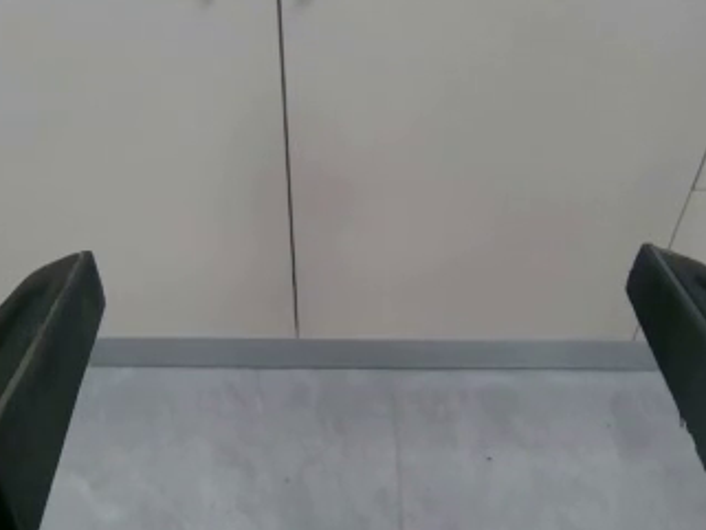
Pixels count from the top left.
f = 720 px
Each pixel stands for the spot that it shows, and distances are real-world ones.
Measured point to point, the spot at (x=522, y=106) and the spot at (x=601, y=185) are 138mm apart.
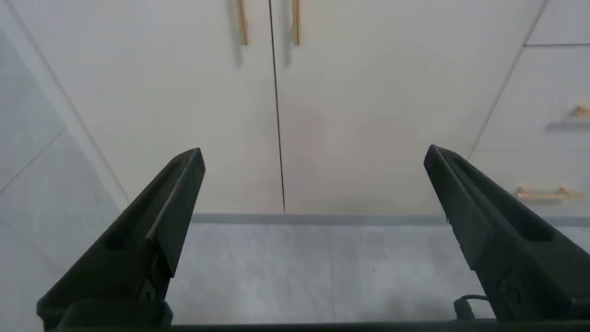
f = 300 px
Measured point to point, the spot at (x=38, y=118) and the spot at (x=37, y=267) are 295mm apart.
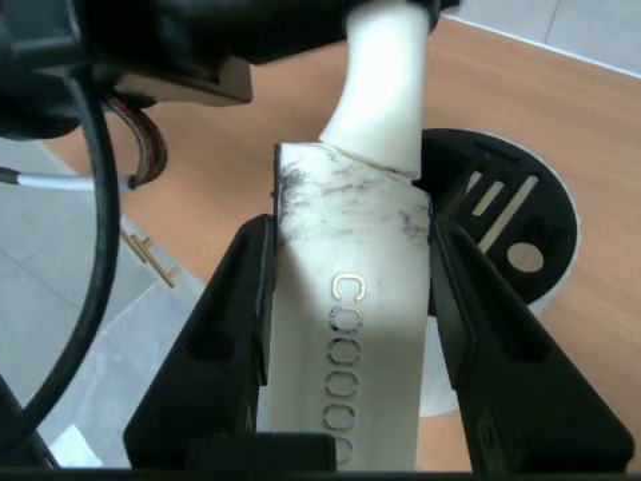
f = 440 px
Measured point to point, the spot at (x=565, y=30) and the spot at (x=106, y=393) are 1568mm apart.
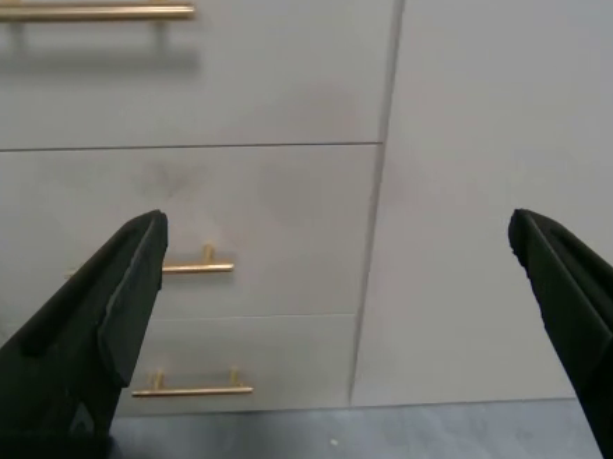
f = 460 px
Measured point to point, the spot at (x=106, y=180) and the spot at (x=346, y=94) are 208mm apart.
